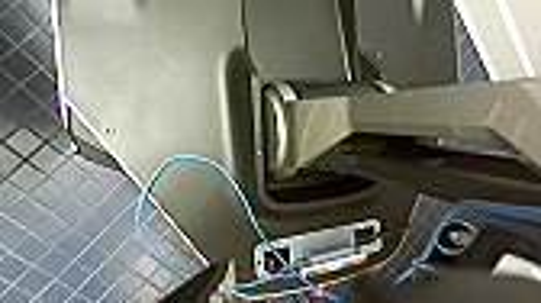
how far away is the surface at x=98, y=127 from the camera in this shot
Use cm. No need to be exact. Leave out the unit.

34

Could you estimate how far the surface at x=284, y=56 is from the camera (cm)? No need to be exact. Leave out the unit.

45

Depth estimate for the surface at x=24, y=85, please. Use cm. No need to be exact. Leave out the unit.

55

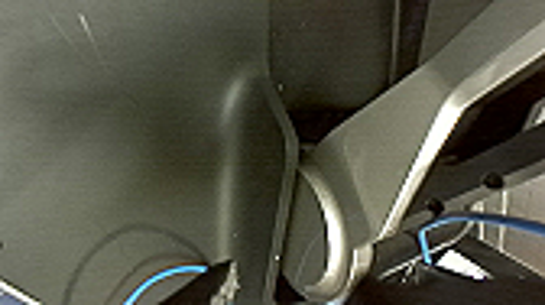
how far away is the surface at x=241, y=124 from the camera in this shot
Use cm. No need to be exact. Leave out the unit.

21

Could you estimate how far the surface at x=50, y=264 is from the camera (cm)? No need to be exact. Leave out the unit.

18

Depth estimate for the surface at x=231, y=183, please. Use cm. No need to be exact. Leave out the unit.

22

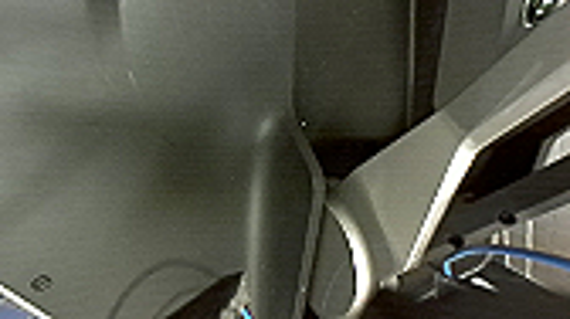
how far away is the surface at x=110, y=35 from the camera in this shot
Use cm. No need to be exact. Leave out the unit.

17

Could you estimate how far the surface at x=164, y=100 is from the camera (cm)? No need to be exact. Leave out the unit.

19

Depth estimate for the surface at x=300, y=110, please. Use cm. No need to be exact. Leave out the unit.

29

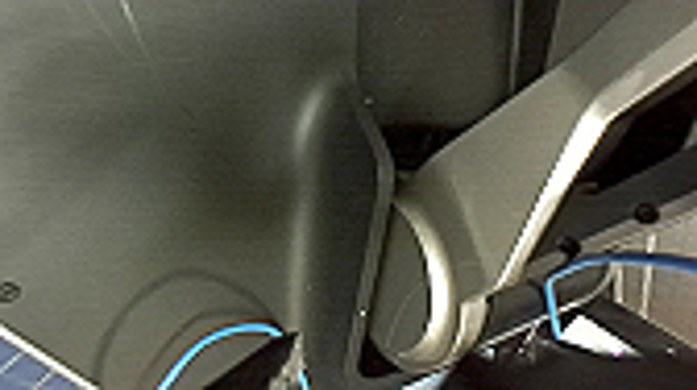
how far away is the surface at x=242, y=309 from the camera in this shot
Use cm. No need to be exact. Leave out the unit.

23

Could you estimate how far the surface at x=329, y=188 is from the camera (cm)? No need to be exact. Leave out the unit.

22

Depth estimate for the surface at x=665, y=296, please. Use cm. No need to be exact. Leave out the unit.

149

